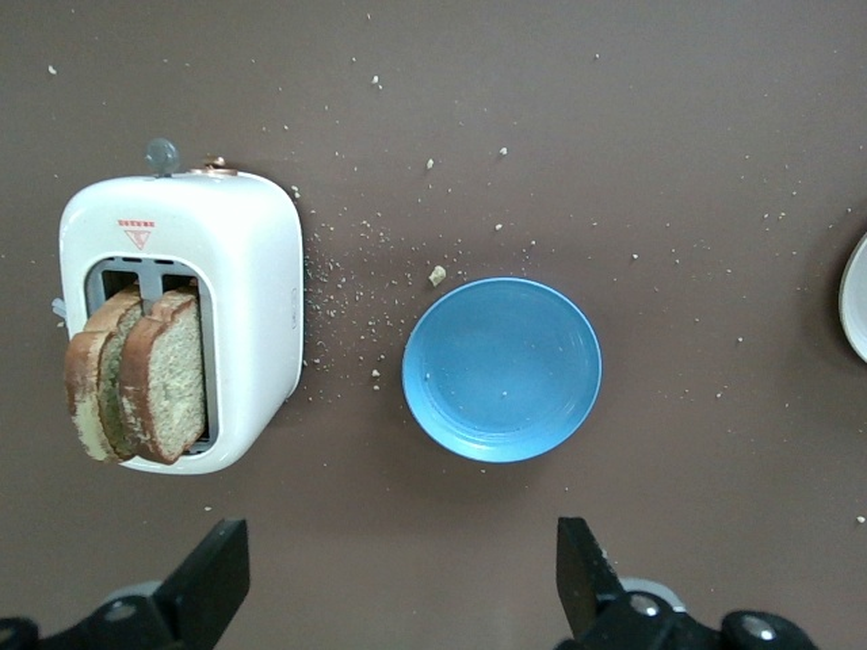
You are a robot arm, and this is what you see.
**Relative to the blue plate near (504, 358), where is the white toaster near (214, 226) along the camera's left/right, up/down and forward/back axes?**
Left: 0.215 m, up: 0.096 m and back: 0.189 m.

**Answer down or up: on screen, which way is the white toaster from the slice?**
Up.

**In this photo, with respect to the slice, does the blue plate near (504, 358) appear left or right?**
Right.

